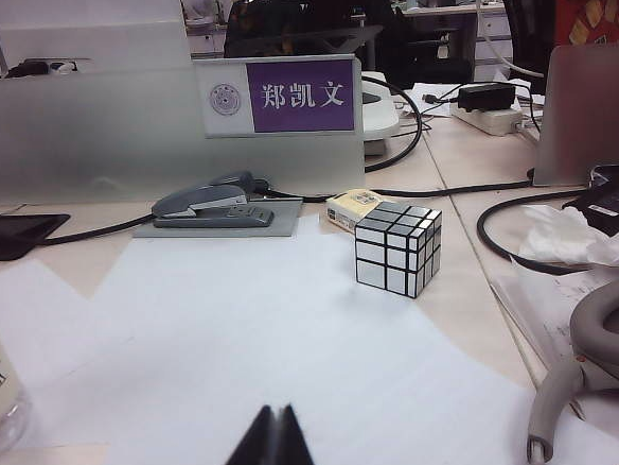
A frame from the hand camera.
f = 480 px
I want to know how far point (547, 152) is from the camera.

56.4 centimeters

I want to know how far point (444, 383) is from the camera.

31.8 centimeters

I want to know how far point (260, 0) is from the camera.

283.0 centimeters

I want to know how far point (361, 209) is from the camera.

49.9 centimeters

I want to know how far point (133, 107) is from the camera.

58.3 centimeters

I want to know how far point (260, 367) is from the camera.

34.5 centimeters

